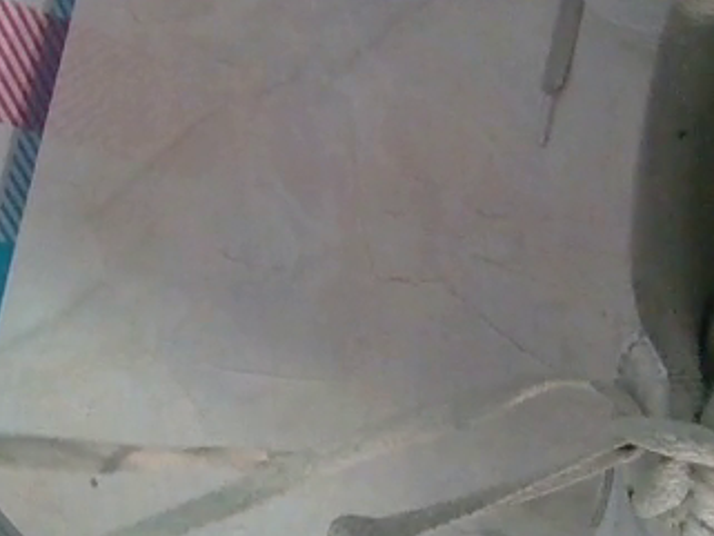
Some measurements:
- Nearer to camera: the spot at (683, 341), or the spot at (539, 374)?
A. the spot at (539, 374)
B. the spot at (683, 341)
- B
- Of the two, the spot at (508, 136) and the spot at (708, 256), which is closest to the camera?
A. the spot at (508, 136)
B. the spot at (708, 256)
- B
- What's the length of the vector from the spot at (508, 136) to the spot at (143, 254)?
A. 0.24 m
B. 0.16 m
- A
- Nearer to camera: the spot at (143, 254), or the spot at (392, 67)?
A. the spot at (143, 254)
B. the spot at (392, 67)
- B
